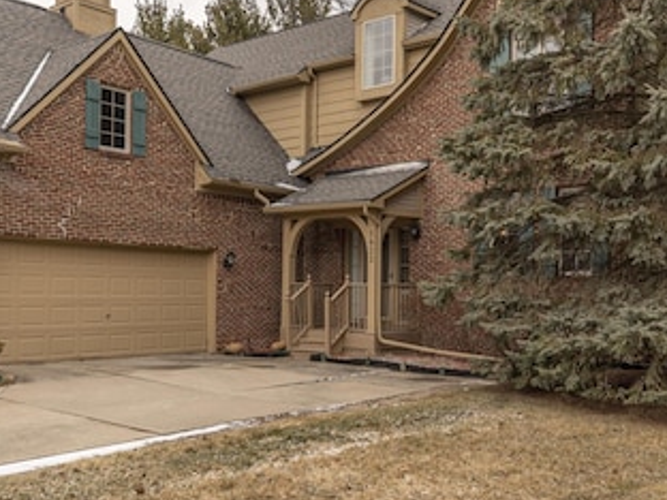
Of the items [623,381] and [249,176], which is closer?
[623,381]

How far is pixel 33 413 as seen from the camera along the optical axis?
8070mm

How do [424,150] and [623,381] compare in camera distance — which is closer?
[623,381]

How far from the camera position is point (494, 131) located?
29.1 ft

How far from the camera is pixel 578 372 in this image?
8229 mm

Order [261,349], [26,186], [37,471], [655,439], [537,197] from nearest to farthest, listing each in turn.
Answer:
[37,471], [655,439], [537,197], [26,186], [261,349]

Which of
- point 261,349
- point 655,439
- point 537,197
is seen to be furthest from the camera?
point 261,349

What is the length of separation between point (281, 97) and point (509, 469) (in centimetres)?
1263

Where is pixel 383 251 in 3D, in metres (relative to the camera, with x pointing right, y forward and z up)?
(0.94, 14.65, -0.01)

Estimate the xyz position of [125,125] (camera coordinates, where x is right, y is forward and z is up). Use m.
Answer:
(-3.55, 13.31, 2.14)

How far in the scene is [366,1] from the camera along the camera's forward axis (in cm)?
1522

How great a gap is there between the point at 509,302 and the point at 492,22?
10.6 ft

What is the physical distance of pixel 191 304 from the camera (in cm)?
1439

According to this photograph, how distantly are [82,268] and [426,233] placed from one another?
19.0ft

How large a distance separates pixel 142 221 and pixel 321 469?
8586mm

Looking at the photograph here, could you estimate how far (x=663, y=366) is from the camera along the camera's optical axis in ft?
25.6

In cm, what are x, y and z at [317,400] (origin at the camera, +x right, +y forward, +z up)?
(-18, 897, -170)

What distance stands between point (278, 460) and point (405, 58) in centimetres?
1042

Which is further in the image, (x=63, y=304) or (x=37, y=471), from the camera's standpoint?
(x=63, y=304)

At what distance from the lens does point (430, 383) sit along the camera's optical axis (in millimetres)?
10489

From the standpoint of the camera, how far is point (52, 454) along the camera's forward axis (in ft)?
20.9

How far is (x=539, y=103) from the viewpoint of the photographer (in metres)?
9.16

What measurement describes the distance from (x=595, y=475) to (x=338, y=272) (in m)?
9.65
